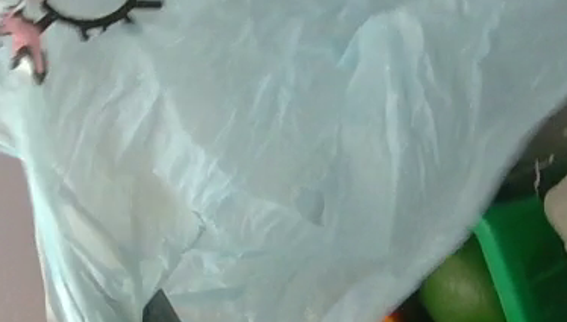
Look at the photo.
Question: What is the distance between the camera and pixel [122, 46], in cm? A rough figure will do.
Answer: 15 centimetres, roughly.

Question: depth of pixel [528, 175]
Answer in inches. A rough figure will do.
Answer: Around 16 inches.

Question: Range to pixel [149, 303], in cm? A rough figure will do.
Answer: It's 12 centimetres away.

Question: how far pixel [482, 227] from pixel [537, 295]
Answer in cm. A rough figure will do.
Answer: Best guess: 5 centimetres.

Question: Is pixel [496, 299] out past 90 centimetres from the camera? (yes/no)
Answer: no

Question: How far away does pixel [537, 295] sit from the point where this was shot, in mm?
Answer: Close to 375 millimetres.

